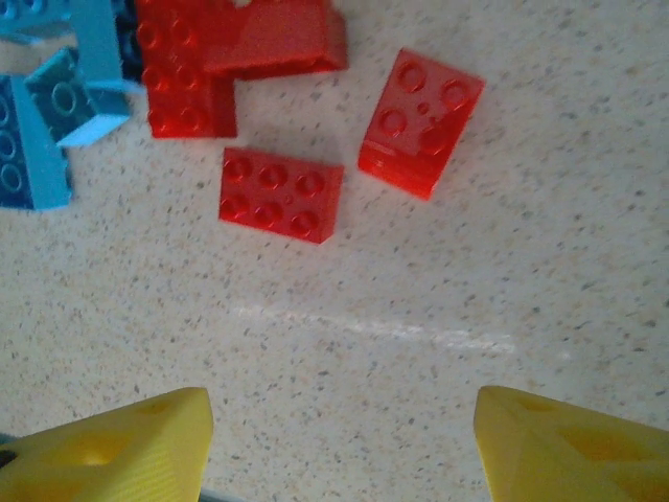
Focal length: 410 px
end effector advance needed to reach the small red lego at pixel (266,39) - 9.0 cm
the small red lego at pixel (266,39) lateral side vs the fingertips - left
